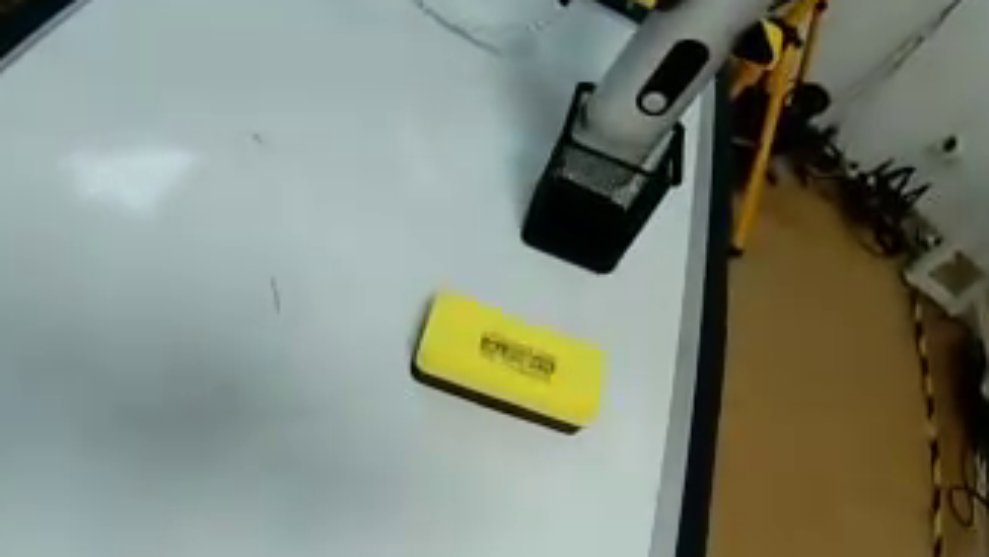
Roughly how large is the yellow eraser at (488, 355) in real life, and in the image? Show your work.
Actual size ≈ 10.6 cm
Opposite edges: (425, 332), (598, 397)
Size in pixels = √((598 - 425)² + (397 - 332)²) = 185 px
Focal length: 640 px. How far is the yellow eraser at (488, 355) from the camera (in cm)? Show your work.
Distance = focal length × actual size / size in pixels = 640 × 10.6 / 185 = 36.7 cm
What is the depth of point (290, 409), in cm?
31.3
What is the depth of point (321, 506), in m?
0.296
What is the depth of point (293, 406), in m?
0.315
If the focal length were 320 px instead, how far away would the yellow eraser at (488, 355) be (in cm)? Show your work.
Distance = focal length × actual size / size in pixels = 320 × 10.6 / 185 = 18.3 cm
